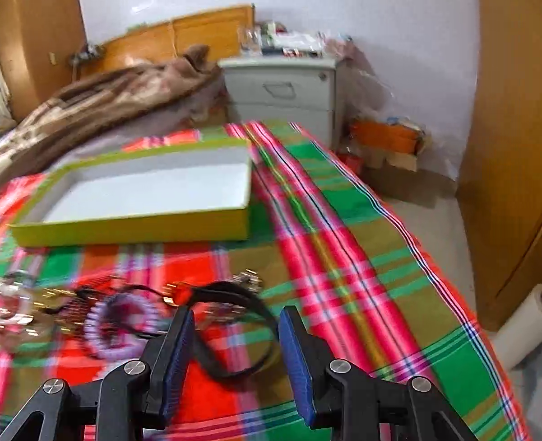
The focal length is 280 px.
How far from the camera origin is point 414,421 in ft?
0.172

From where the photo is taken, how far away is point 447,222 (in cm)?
104.9

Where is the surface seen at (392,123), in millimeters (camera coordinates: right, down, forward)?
(518, -411, 1040)

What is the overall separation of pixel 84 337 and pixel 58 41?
2305mm

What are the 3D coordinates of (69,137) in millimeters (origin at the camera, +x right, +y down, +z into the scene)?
(-508, -231, 557)

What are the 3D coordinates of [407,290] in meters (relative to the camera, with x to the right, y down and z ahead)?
(0.104, 0.050, 0.187)

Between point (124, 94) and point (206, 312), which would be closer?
point (206, 312)

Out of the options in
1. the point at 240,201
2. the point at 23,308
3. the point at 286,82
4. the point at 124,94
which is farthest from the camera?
the point at 124,94

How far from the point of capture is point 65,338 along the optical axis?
15.0cm

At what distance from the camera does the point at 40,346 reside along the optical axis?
14.0 centimetres

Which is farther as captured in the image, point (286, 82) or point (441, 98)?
point (441, 98)

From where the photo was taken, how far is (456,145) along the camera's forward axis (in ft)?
3.596

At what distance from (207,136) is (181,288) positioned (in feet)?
0.957

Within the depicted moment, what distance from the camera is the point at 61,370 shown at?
5.06 inches

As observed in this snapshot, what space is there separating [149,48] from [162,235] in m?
1.629

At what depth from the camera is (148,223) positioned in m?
0.216

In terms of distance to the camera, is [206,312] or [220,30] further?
[220,30]

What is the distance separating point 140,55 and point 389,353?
1853 millimetres

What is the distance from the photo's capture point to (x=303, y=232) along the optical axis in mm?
240

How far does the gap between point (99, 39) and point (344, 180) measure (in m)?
2.222

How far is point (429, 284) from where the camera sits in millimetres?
190

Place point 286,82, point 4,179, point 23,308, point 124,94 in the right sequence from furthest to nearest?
point 124,94, point 286,82, point 4,179, point 23,308

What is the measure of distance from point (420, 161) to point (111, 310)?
4.677ft
